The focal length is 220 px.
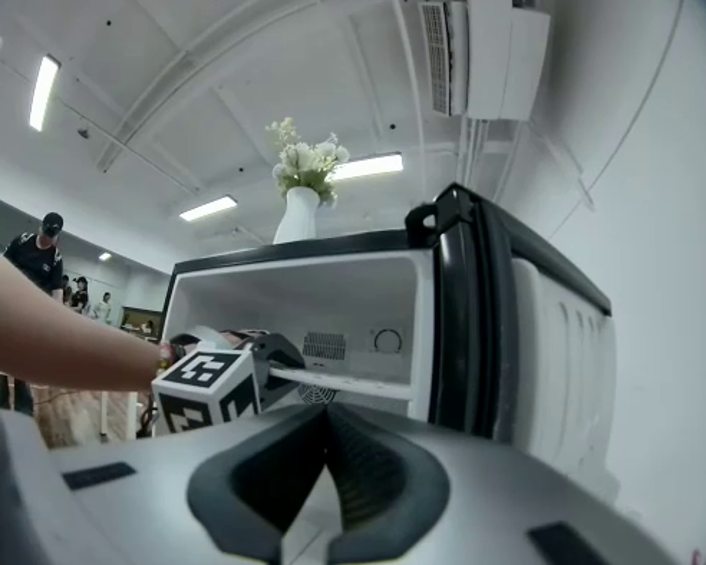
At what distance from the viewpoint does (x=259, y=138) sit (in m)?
2.24

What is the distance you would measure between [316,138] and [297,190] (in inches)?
94.81

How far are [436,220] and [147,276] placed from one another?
6.71 m

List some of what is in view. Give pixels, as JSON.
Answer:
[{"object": "shelf", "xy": [342, 383]}]

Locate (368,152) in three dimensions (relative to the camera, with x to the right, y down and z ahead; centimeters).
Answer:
(21.2, -161.5, 249.1)

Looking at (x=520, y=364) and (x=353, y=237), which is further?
(x=353, y=237)

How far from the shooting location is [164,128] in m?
1.87

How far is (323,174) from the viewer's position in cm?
45.6

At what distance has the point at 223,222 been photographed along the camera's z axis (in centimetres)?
370.5

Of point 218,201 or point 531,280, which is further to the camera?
point 218,201

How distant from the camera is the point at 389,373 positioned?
1.111 feet

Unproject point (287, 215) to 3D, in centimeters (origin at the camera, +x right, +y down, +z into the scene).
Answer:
(-14.3, -15.0, 45.7)

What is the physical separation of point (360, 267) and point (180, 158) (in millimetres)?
3831

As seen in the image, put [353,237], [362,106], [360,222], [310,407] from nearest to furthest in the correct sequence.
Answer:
[310,407]
[353,237]
[362,106]
[360,222]

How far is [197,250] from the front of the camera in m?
4.43

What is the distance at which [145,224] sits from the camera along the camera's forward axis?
3.25m

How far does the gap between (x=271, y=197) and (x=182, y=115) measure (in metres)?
1.67

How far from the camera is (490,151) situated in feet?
6.63
